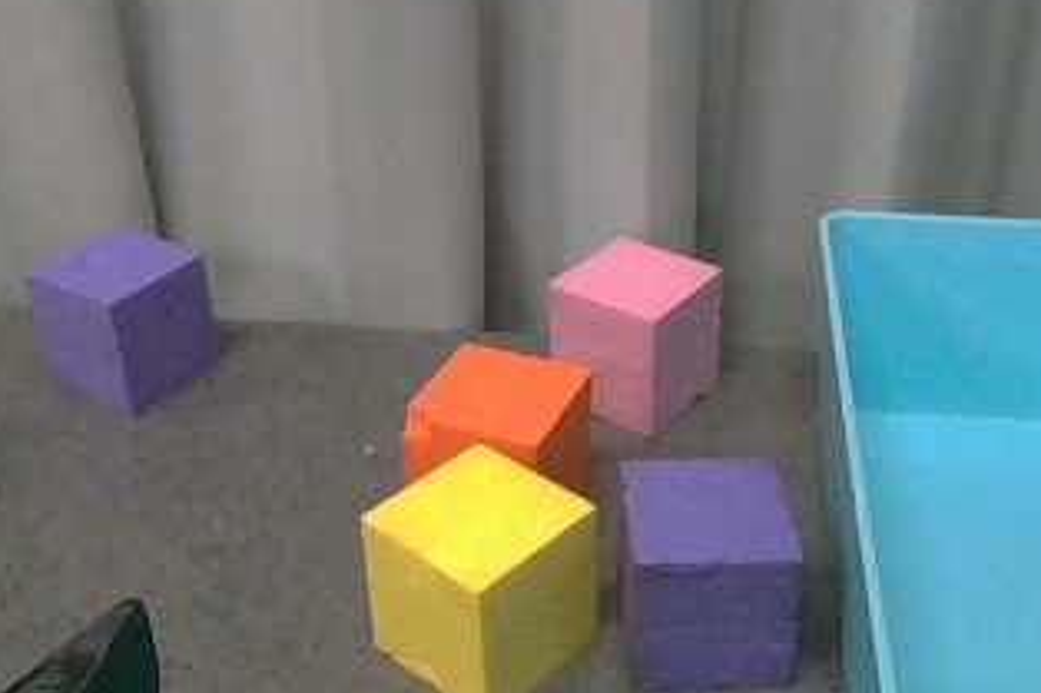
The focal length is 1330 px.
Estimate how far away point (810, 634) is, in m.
0.494
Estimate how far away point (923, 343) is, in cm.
60.7
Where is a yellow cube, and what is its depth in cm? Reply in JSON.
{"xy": [479, 555], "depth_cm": 44.3}
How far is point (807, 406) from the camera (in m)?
0.640
